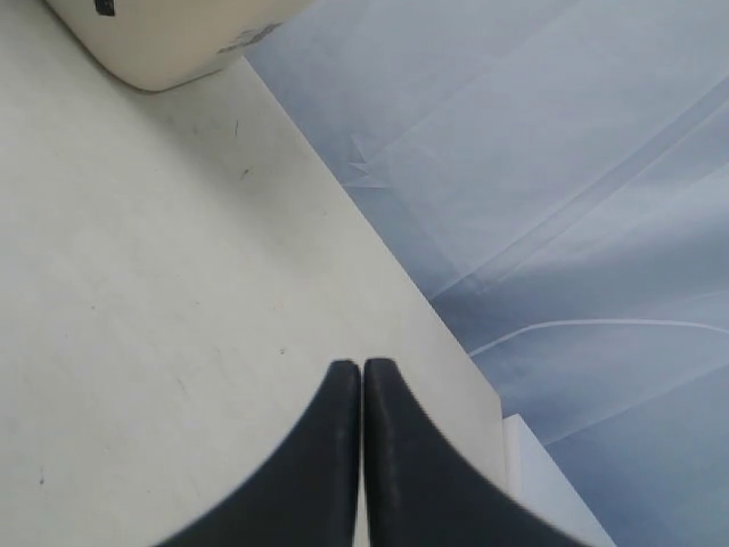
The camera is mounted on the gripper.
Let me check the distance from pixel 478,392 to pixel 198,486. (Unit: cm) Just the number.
45.4
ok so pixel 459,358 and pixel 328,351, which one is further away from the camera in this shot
pixel 459,358
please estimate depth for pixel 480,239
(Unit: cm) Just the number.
80.8
